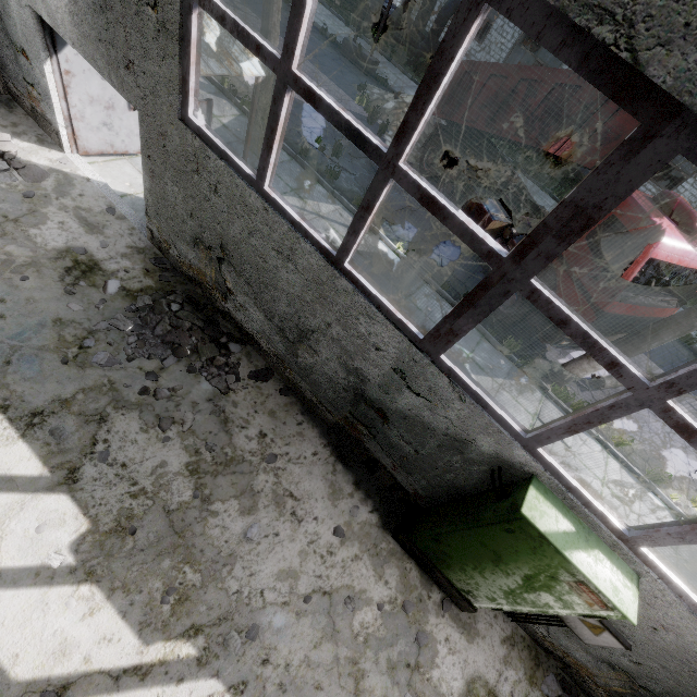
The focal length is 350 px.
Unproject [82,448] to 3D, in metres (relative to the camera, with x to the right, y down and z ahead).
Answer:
(-3.27, 1.22, 4.27)

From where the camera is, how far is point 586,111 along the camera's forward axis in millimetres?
7359

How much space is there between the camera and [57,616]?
347cm

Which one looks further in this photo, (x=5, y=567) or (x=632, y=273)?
(x=632, y=273)

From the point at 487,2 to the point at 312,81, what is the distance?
1.55 meters

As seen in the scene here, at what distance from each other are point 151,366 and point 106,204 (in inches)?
136

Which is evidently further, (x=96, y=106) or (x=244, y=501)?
(x=96, y=106)

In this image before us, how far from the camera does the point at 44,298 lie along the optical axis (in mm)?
5012

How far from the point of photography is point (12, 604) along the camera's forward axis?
340cm

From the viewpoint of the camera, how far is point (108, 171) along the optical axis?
6.84 m

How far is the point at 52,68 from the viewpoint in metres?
5.50

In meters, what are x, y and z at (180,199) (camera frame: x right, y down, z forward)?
(-2.41, -2.13, 5.00)

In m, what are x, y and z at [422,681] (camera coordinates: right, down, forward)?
(0.93, 4.19, 4.39)

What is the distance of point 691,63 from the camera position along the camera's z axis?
1.72 meters

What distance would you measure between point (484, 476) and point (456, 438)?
0.57 metres

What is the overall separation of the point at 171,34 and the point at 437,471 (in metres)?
5.76

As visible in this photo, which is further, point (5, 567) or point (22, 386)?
point (22, 386)

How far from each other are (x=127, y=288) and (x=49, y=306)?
40.5 inches

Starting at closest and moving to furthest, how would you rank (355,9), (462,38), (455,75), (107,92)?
(462,38)
(107,92)
(455,75)
(355,9)

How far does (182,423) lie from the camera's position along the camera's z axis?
4.87m

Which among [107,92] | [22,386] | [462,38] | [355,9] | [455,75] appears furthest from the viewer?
[355,9]

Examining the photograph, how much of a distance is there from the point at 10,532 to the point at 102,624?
1.37 meters

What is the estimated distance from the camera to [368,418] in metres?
4.89
